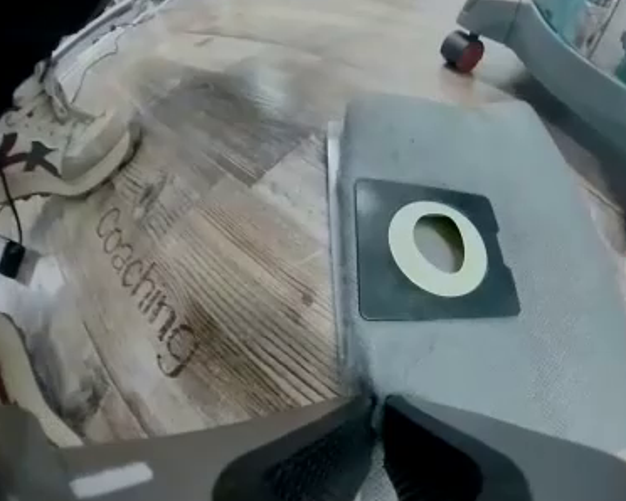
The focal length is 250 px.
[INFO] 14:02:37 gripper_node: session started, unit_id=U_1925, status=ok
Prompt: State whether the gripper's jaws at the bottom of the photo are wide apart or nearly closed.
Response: Nearly closed

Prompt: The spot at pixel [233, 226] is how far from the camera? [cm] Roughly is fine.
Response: The distance between the camera and the spot at pixel [233, 226] comes out to 22 cm.

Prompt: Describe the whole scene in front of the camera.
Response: A grey fabric bag with a dark square plate and a pale ring around a hole lies on a wood-patterned floor. Shoes are visible on the left, and part of a wheeled base with a caster is at the upper right. Two dark gripper jaws reach in from the bottom edge.

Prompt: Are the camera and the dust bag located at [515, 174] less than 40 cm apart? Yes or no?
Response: Yes

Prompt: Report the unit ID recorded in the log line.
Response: The unit ID is U_1925.

